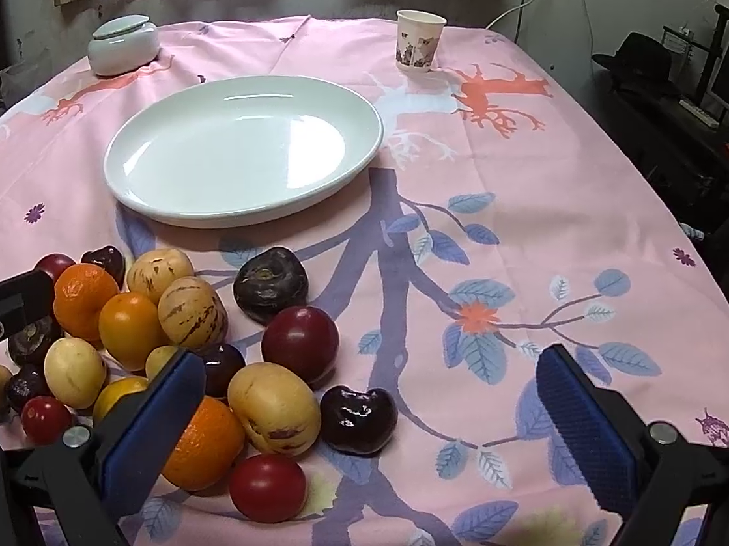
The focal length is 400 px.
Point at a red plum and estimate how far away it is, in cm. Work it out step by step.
Location: (301, 345)
Edges: (270, 323), (336, 357)
Span in pixels = sqrt((336 - 270)^2 + (357 - 323)^2) = 74 px
Real span: about 3.7 cm
Distance = focal length * real span / span in pixels = 400 * 3.7 / 74 = 20.0 cm
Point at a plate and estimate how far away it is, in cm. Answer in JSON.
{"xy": [244, 150], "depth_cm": 35.8}
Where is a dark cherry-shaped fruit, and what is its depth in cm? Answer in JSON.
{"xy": [358, 420], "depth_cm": 16.4}
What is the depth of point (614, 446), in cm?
6.2
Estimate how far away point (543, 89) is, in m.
0.506
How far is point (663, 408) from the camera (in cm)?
17.6
